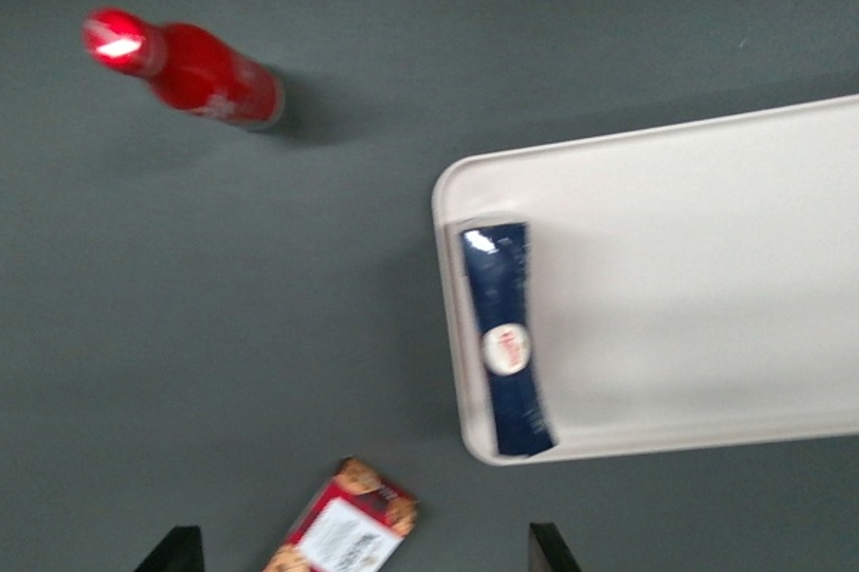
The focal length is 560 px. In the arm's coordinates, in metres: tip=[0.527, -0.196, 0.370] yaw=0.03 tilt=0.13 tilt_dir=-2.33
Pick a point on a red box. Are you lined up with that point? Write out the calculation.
Red box: at (318, 566)
Spot straight below the gripper: (420, 311)
Gap right in the image ≈ -0.092 m
Gap up in the image ≈ -0.229 m
Image right, in the arm's axes = (cos(yaw), sin(yaw)) = (cos(0.03), sin(0.03)) = (1.000, 0.030)
Image up, in the arm's axes = (-sin(yaw), cos(yaw)) = (-0.030, 1.000)
Move = gap right × image right + gap up × image up = -0.092 × (1.000, 0.030) + (-0.229) × (-0.030, 1.000) = (-0.085, -0.232) m
Goal = tip + move = (0.527, -0.196) + (-0.085, -0.232) = (0.442, -0.428) m
Distance to move = √((-0.085)² + (-0.232)²) = 0.247 m
Lined up (within 0.02 m)? 0.247 ≥ 0.02, so no
